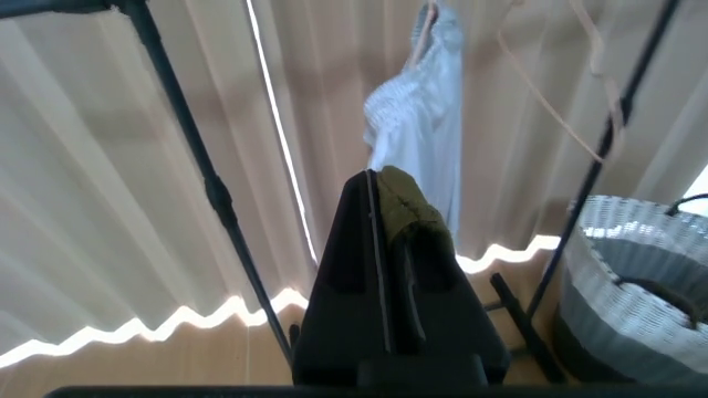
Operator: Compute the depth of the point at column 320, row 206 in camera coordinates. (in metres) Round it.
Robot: Approximately 1.00 m.
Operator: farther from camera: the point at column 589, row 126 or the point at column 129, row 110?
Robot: It's the point at column 589, row 126.
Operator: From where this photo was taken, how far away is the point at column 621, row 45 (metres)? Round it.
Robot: The camera is 0.83 m from the point at column 621, row 45.
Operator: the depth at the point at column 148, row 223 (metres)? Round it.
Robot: Estimated at 0.94 m.
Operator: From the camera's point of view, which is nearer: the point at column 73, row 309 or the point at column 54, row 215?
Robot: That's the point at column 54, row 215.
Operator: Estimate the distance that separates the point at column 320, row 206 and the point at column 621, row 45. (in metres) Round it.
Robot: About 0.83 m.
